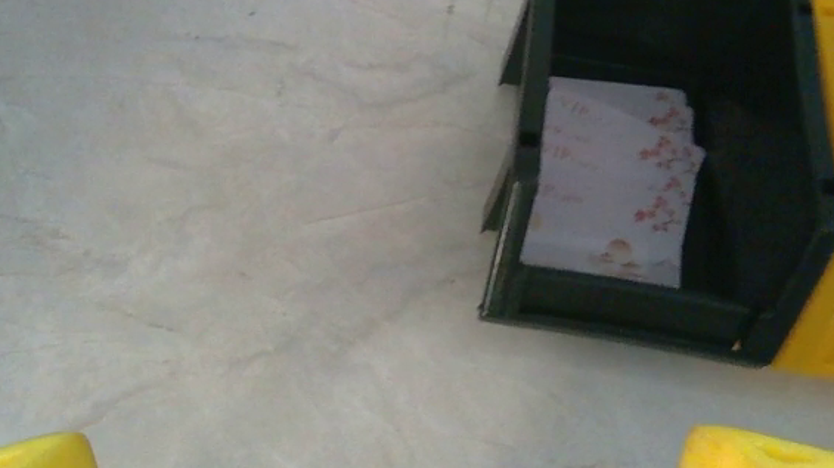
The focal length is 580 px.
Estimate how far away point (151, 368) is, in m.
0.258
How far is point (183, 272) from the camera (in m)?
0.276
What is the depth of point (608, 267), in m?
0.277
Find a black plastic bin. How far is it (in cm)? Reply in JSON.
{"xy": [709, 19], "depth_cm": 27.7}
